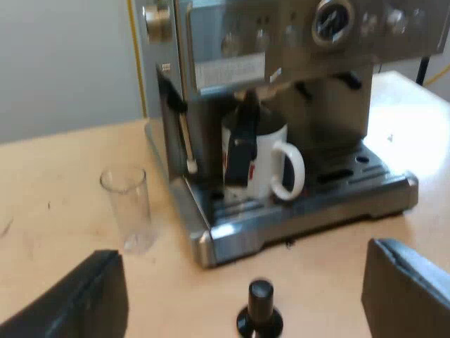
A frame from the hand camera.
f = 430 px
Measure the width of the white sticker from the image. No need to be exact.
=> 2 centimetres
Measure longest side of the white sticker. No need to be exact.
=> 7 centimetres
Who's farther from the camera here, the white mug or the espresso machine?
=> the white mug
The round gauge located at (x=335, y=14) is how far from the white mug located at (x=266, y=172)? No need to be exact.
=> 19 centimetres
